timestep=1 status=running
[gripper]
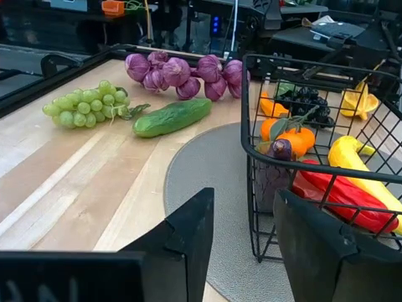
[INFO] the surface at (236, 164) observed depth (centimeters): 38.7
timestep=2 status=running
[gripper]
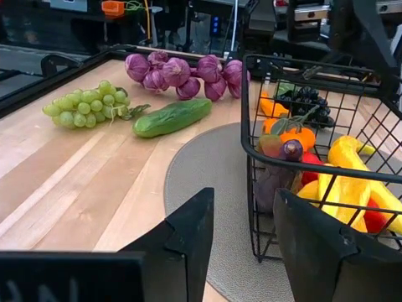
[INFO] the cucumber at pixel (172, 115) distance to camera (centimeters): 43.3
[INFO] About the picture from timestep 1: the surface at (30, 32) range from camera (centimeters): 281.3
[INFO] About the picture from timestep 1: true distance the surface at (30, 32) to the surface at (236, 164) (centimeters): 321.7
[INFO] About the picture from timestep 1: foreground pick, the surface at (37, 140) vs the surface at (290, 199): surface at (290, 199)
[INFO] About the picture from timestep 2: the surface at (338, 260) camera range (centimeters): 5.6
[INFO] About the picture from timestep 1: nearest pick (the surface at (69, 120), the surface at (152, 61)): surface at (69, 120)
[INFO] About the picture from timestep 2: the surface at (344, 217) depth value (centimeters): 24.1
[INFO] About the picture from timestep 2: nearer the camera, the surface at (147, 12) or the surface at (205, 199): surface at (205, 199)
